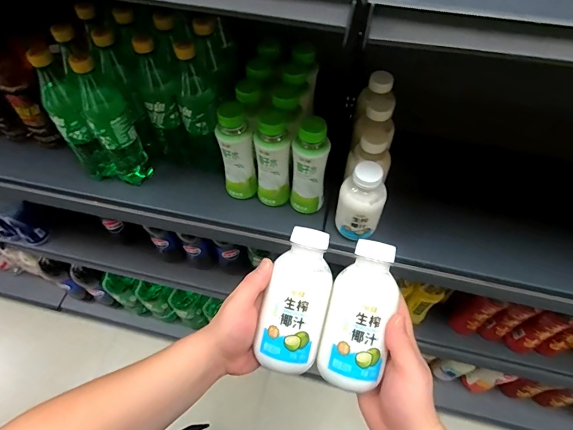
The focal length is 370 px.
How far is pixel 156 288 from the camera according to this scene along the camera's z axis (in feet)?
4.077

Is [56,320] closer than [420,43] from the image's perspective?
No

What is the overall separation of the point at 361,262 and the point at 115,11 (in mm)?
524

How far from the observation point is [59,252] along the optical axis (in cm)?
105.6

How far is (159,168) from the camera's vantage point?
71.9 centimetres

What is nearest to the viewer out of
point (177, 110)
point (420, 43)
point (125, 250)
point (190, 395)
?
point (420, 43)

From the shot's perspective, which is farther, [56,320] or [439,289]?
[56,320]

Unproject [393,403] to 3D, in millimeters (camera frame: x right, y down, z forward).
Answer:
(100, 176, 349)

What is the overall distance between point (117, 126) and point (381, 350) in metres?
0.485

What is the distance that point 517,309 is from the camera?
0.782 meters

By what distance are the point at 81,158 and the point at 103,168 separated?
0.145 feet

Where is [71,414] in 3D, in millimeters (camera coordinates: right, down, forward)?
(-193, 179, 335)

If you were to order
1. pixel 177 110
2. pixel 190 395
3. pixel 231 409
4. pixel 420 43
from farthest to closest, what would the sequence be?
pixel 231 409, pixel 177 110, pixel 190 395, pixel 420 43

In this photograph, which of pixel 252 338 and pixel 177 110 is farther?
pixel 177 110

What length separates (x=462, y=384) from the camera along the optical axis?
48.44 inches

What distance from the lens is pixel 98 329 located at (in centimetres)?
138.8

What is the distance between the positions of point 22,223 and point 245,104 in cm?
74.9

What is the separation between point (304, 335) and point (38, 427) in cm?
24.5

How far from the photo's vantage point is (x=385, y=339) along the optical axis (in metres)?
0.357

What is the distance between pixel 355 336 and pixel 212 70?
0.469 meters

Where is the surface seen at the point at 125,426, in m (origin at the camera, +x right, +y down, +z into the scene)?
(-0.147, 0.193, 0.340)

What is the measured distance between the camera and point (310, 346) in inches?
14.64

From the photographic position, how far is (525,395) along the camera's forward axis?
1.166 m
